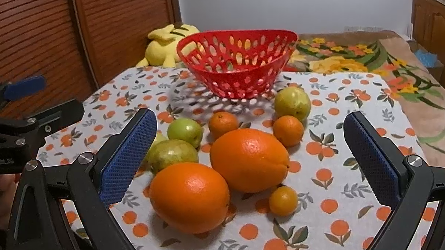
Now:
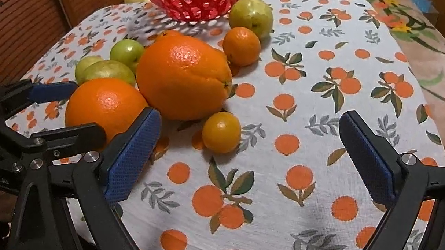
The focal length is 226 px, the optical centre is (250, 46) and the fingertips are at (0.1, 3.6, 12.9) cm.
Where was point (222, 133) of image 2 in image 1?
[286, 202]
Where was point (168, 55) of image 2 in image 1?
[248, 148]
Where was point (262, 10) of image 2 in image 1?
[304, 100]
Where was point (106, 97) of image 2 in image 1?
[192, 180]
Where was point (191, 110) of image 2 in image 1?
[261, 187]
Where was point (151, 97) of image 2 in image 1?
[230, 178]
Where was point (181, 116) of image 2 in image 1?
[251, 191]
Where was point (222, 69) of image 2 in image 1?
[286, 156]
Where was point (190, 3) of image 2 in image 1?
[238, 86]
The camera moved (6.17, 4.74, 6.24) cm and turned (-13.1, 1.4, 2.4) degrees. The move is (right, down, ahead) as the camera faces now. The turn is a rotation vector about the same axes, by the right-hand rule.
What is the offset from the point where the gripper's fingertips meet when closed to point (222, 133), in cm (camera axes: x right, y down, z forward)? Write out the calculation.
Match in image 1: (286, 202)
Lens distortion: too large to triangulate
Estimated depth ≈ 16.8 cm
Right of the camera ≈ -2.2 cm
Down from the camera ≈ 6.9 cm
Offset = (right, down, depth) − fingertips = (-2.2, 6.9, 16.8) − (0.1, 3.6, 12.9) = (-2.3, 3.3, 3.9) cm
Is that point where the fingertips would close? no
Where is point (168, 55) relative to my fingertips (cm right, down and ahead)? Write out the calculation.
Match in image 1: (248, 148)
Lens distortion: small
Without the rotation = (248, 148) rotated by (13.1, -1.4, -2.4) degrees = (246, 91)
Shift in x = 246 − 168 = 78 px
Pixels from centre = 246 − 250 = -4 px
Depth = (focal length × move right − pixels from centre × move ahead) ÷ shift = (226 × 6.17 − (-4) × 6.24) ÷ 78 = (1394.42 − (-24.96)) ÷ 78 = 1419.38 ÷ 78 = 18.2 cm
Right of the camera ≈ -6.9 cm
Down from the camera ≈ 0.8 cm
Offset = (right, down, depth) − fingertips = (-6.9, 0.8, 18.2) − (0.1, 3.6, 12.9) = (-7.0, -2.8, 5.3) cm
Is that point where the fingertips would close? no
